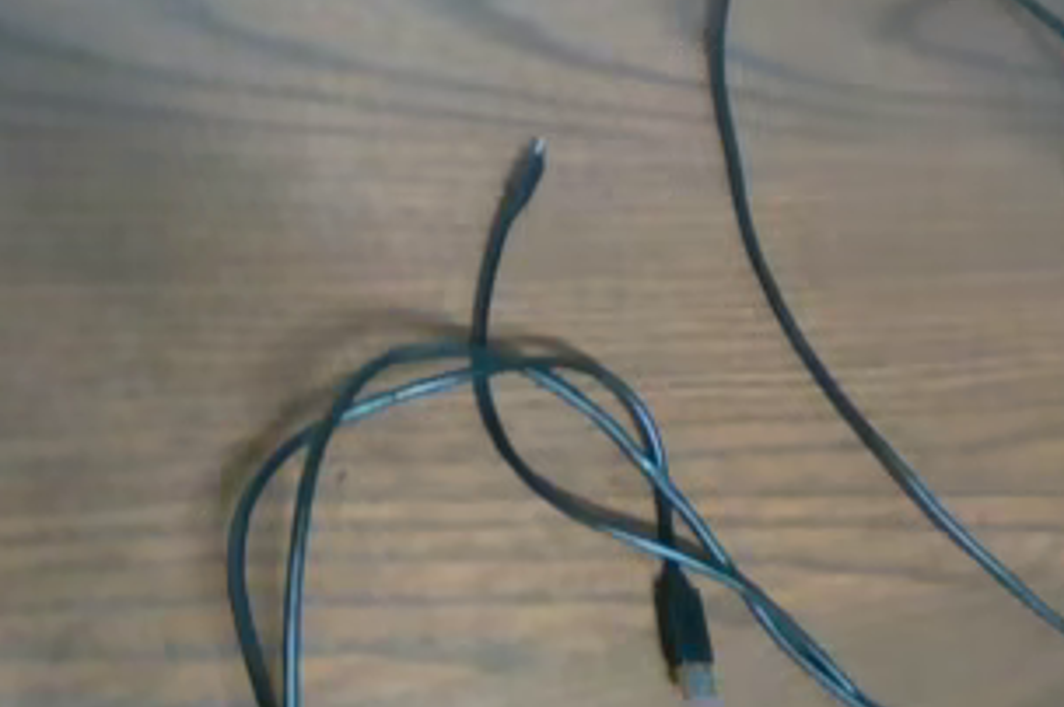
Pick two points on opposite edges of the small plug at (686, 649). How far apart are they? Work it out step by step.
Physical span ≈ 4.9 cm
Opposite edges: (671, 563), (697, 704)
Apparent span = √((697 - 671)² + (704 - 563)²) = 143 px
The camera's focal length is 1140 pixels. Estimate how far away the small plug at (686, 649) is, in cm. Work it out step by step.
Depth = focal length × physical span / apparent span = 1140 × 4.9 / 143 = 39.1 cm
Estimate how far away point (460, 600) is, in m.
0.368
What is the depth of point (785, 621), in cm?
40.8
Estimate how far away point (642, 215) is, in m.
0.430
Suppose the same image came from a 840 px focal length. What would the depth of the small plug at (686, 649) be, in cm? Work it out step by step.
Depth = focal length × physical span / apparent span = 840 × 4.9 / 143 = 28.8 cm
